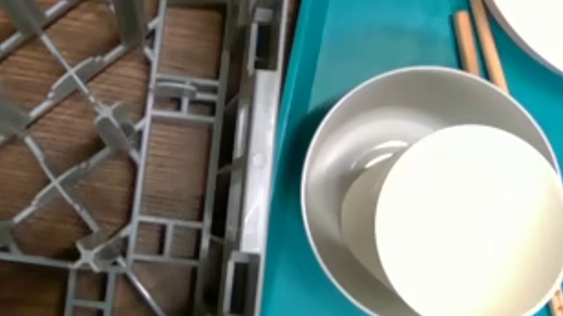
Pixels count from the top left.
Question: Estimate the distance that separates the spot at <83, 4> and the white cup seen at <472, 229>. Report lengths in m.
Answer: 0.216

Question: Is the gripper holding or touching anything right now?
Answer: No gripper contact is visible

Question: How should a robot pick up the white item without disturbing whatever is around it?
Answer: Grip it gently by its rim or sides and lift it straight up out of the bowl.

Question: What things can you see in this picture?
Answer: Gray rack, teal tray, bowl, white cup, wooden sticks, part of a white dish

